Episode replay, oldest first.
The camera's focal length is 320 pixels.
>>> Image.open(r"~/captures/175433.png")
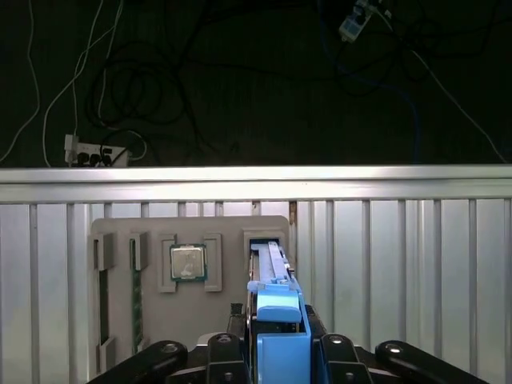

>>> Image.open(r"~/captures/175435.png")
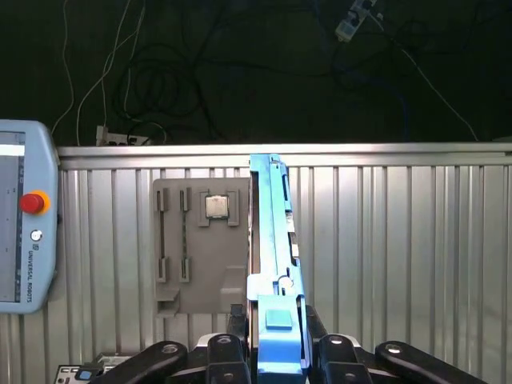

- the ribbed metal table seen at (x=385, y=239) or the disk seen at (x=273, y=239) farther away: The ribbed metal table.
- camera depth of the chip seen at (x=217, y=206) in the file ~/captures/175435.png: 0.49 m.
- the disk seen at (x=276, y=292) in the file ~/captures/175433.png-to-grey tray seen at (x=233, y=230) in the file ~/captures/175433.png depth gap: 0.20 m.
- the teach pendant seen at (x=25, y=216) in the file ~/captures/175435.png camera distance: 0.48 m.
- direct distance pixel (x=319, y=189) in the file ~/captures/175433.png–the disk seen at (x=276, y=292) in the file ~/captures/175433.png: 0.22 m.
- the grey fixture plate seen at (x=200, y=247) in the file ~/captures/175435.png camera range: 0.51 m.
